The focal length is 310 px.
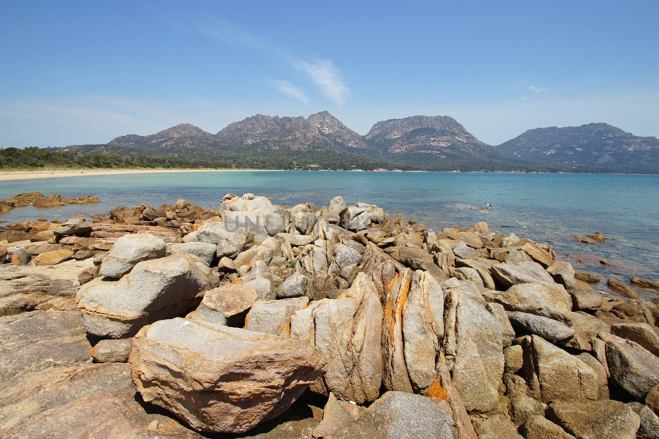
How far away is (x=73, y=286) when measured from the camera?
9369mm

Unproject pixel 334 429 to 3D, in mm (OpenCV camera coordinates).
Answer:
(74, 2982, 4359)

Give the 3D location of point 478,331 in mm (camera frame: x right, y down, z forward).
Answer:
(2662, 2009, 5514)

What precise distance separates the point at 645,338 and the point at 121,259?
11105 millimetres

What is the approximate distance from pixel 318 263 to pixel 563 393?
7.05 meters

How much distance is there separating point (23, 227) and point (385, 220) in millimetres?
22184

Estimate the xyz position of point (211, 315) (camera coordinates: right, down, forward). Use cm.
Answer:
(-223, 182, 584)

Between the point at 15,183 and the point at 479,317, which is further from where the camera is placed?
the point at 15,183

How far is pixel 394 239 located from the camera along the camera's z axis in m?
13.2

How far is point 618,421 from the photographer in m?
4.59

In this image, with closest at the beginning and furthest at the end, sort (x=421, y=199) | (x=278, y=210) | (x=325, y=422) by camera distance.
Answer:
(x=325, y=422), (x=278, y=210), (x=421, y=199)

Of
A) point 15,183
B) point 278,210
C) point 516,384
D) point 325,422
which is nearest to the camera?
point 325,422

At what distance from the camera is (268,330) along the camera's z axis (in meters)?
5.82

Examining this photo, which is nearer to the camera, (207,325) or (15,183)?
(207,325)

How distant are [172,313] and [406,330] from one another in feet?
15.4

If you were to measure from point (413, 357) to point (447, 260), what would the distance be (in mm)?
6138

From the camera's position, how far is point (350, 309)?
19.3 ft

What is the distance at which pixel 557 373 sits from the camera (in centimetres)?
538

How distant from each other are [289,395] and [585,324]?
7091 millimetres

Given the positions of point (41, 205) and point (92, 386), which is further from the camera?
point (41, 205)

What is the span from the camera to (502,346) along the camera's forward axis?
18.3 ft

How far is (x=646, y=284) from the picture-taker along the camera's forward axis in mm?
12497

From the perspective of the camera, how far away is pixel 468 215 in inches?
1205
